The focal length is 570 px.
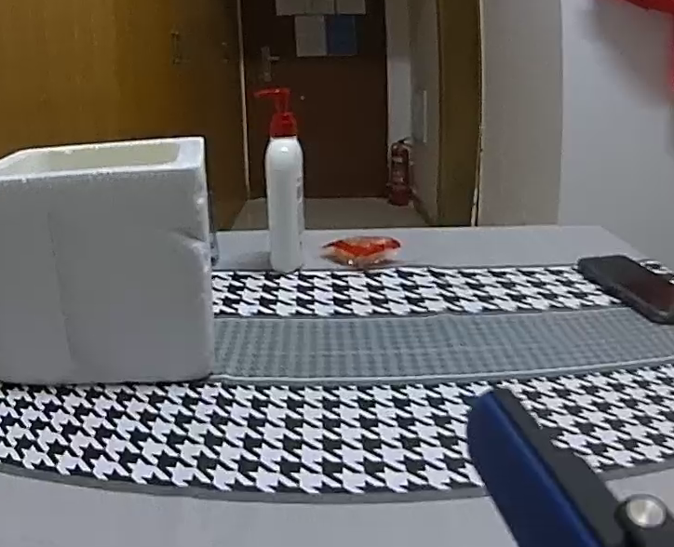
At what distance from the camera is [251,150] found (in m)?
4.11

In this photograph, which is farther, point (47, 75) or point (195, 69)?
point (195, 69)

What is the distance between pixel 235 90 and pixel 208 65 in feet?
2.83

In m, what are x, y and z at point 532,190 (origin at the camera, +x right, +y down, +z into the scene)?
(0.636, -0.252, 1.746)

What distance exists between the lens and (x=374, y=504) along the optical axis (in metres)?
0.29

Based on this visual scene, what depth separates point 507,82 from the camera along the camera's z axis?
1904 millimetres

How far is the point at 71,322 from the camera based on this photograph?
0.37 meters

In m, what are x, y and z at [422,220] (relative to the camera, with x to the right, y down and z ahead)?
(0.547, -0.332, 3.606)

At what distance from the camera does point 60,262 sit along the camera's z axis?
0.35 meters

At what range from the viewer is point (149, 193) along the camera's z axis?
1.145 feet

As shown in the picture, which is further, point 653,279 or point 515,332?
point 653,279

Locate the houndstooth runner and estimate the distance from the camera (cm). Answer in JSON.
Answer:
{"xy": [323, 430], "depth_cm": 36.0}

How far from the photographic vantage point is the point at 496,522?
27.8 centimetres

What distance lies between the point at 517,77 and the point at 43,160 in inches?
66.59

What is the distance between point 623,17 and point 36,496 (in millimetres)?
1705

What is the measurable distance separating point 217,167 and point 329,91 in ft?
4.32

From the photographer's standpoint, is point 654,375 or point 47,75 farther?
point 47,75

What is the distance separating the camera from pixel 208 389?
0.40 meters
